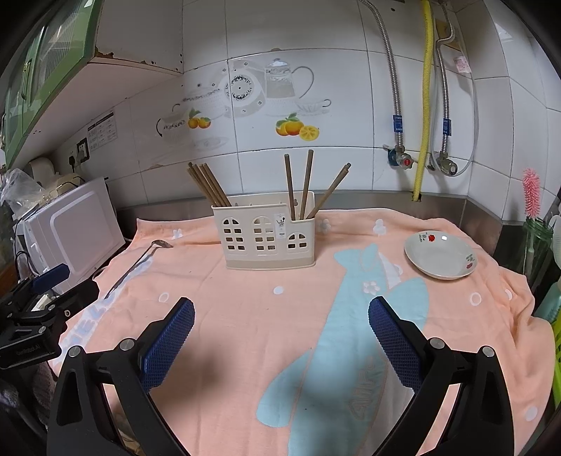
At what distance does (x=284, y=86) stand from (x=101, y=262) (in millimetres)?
692

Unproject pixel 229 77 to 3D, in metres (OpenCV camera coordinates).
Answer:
(-0.118, -0.381, 0.397)

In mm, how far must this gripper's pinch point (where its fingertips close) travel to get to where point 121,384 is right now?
101

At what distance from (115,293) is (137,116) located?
48.8cm

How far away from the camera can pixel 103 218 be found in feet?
1.593

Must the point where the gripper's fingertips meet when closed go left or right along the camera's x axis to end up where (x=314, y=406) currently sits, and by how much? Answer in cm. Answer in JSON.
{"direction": "right", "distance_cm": 4.0}

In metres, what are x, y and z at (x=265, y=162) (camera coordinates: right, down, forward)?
(-0.034, -0.183, 0.499)

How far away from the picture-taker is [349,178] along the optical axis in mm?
492

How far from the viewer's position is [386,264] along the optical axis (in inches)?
16.59

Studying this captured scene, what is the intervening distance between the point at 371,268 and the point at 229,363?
1.063 ft

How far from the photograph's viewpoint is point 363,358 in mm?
247

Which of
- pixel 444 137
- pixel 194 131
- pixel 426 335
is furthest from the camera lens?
pixel 194 131

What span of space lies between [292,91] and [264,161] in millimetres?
184

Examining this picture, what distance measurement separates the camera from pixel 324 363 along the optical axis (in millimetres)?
251

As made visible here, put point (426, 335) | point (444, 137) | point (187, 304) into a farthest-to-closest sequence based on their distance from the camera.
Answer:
point (444, 137) → point (426, 335) → point (187, 304)

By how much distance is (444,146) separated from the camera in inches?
14.66

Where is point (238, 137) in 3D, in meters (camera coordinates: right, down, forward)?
(-0.099, -0.244, 0.474)

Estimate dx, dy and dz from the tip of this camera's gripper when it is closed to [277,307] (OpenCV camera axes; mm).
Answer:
(-6, 80, 223)

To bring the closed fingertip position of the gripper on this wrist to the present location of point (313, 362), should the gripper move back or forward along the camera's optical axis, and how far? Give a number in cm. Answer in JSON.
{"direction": "forward", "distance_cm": 12.6}

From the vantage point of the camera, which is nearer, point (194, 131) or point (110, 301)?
point (110, 301)

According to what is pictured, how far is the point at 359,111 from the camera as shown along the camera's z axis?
1.337 feet

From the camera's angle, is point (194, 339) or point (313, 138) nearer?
point (194, 339)

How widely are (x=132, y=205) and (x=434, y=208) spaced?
3.019ft

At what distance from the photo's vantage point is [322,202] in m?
0.366

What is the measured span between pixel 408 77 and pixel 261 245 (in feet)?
1.733

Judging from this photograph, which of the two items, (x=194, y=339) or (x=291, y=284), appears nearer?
(x=194, y=339)

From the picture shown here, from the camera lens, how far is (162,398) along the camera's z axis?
20.0cm
